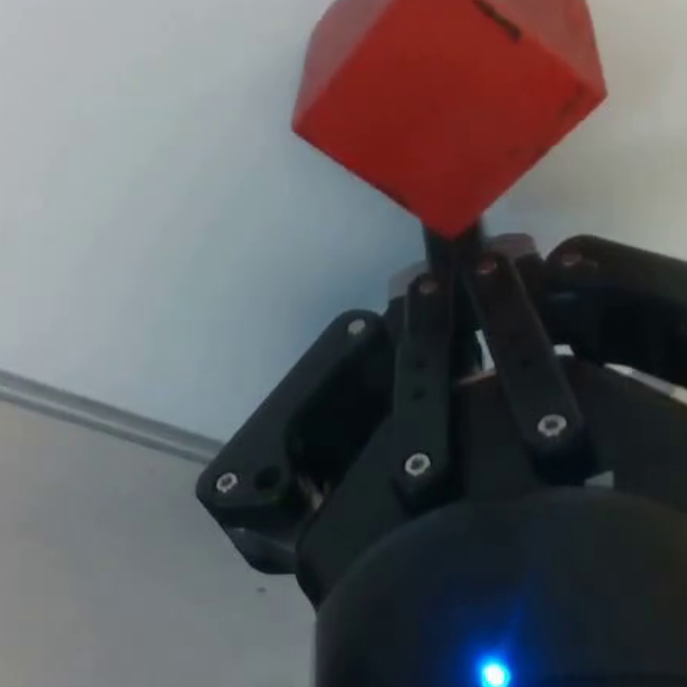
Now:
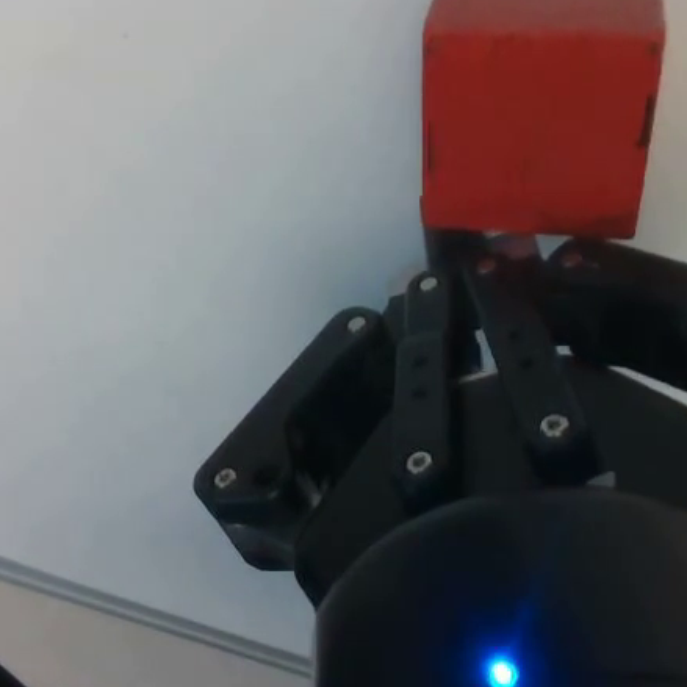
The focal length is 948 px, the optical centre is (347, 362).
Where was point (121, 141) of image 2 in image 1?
out of view
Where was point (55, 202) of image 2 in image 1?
out of view
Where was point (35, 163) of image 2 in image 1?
out of view
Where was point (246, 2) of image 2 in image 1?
out of view
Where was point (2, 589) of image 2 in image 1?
out of view
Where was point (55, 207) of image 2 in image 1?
out of view
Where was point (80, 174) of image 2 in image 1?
out of view
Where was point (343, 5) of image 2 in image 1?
out of view
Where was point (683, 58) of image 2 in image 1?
out of view
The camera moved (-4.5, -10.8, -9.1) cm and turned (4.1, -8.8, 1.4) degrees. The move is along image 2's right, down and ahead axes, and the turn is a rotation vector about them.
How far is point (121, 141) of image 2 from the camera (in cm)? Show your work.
In image 1: out of view, so can't triangulate
Estimated depth ≈ 30.0 cm
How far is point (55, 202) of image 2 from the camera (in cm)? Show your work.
In image 1: out of view, so can't triangulate
Estimated depth ≈ 32.0 cm
